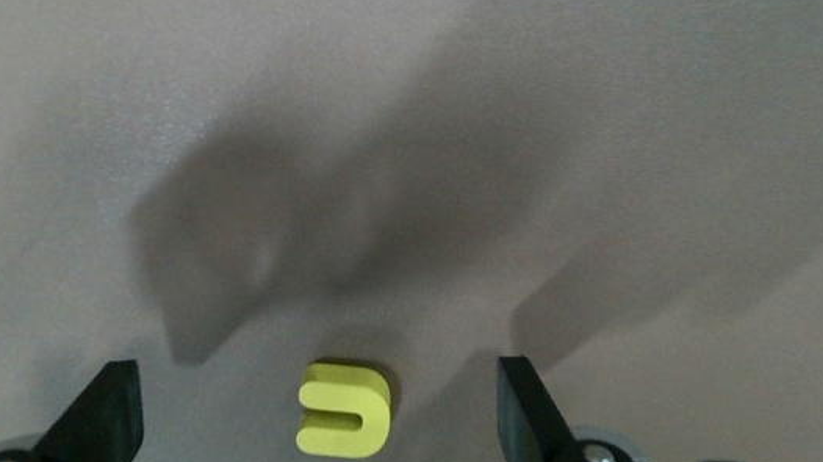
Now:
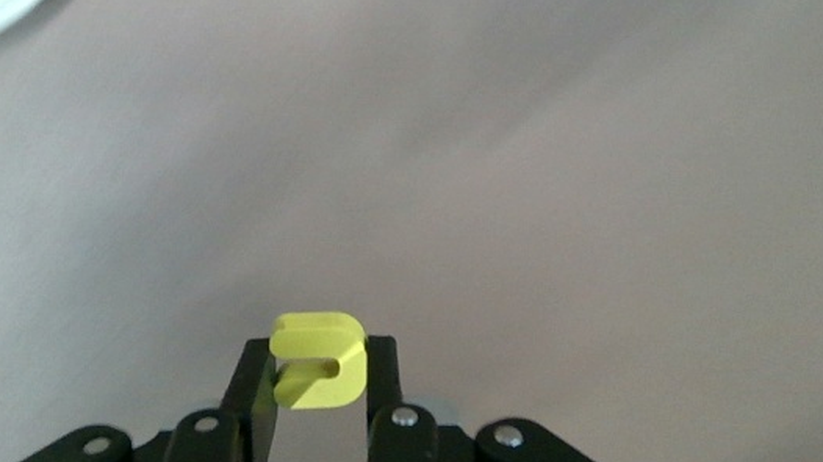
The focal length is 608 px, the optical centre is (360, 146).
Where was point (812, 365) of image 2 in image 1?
out of view
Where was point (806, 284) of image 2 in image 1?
out of view
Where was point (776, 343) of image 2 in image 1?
out of view
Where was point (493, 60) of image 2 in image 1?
out of view
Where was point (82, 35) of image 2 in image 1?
out of view
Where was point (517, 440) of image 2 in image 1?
on the gripper
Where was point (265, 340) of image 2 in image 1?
on the gripper
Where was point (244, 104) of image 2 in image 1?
out of view
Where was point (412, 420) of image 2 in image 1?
on the gripper
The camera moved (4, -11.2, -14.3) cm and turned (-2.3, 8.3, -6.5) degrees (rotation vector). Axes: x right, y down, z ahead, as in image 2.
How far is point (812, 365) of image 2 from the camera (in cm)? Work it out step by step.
Match in image 1: out of view, so can't triangulate
Estimated depth ≈ 30.0 cm
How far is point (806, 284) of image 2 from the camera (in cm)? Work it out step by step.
Match in image 1: out of view, so can't triangulate
Estimated depth ≈ 28.3 cm
